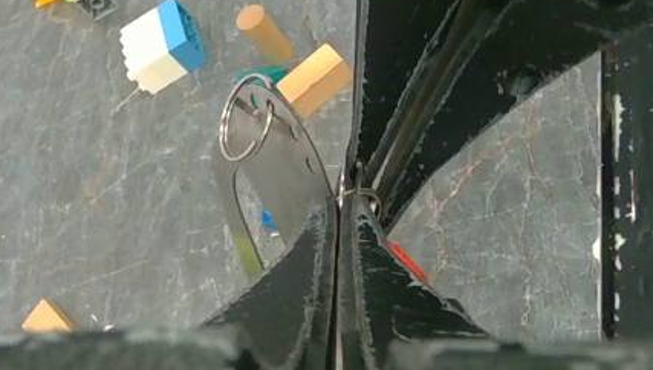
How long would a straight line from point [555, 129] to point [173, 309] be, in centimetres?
28.2
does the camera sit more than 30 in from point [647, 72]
No
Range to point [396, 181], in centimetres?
16.2
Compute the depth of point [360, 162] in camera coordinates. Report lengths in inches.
6.3
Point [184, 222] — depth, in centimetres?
49.9
